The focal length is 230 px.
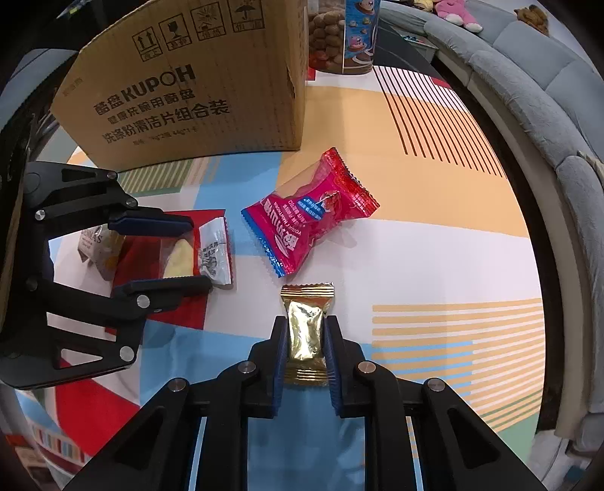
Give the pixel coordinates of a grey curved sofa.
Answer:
(535,76)

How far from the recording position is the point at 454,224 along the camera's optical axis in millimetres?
150

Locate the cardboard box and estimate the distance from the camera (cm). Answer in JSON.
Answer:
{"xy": [188, 87], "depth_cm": 10.7}

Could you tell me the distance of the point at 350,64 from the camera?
220 millimetres

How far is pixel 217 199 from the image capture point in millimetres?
163

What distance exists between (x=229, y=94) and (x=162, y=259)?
12.2 centimetres

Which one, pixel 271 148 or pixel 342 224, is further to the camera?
pixel 271 148

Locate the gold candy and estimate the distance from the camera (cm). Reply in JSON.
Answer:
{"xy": [305, 332], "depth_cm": 11.6}

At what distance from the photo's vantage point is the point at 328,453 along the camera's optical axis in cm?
10.0

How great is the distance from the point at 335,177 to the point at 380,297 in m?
0.075

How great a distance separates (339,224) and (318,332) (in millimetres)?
72

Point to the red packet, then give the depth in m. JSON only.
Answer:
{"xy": [310, 223], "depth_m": 0.125}

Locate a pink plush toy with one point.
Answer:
(455, 9)

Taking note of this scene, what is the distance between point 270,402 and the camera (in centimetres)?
6.6

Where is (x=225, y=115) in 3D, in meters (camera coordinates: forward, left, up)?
(0.136, 0.057, 0.104)

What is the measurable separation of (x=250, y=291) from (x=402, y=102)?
0.261 metres

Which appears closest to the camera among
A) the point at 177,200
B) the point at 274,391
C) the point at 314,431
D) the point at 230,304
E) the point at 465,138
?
the point at 274,391

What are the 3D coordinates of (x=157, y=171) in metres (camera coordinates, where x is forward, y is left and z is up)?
(0.181, 0.144, 0.086)

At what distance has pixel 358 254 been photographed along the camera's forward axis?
0.144 m

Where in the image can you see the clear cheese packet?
(196,257)

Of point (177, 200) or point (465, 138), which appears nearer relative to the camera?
point (177, 200)

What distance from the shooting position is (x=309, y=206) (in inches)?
4.73

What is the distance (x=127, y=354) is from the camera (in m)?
0.073
